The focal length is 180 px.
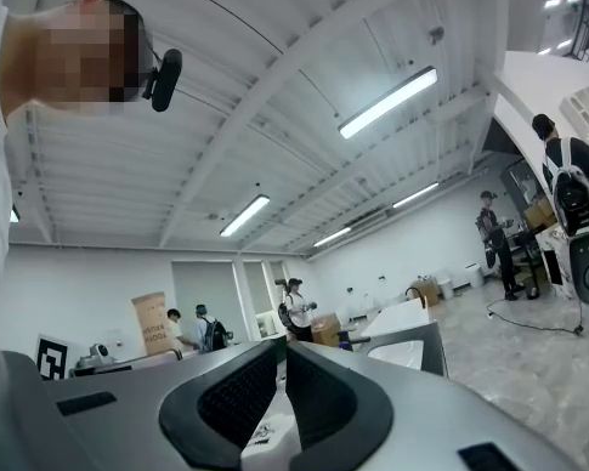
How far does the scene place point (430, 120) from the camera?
2128 millimetres

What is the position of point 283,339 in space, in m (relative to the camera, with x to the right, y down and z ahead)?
(-0.220, 2.278, 3.648)

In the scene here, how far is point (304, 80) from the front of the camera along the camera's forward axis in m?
1.465

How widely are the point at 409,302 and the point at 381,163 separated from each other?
2418 millimetres

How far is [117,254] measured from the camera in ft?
7.902

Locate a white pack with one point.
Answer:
[264,454]

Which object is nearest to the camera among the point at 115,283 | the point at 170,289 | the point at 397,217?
the point at 115,283

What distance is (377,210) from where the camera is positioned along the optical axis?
4569 mm

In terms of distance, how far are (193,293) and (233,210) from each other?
6.213 feet

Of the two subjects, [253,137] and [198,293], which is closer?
[253,137]

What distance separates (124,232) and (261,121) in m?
2.897

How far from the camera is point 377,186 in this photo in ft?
12.591

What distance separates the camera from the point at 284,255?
5.190 m

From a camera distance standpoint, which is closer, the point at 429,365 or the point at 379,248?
the point at 429,365

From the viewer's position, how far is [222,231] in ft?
9.729

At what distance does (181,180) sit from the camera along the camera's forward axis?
208.2 cm

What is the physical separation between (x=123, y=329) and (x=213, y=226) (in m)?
2.434

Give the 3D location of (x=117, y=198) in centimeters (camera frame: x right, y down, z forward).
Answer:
(-234.6, -54.7, 182.1)
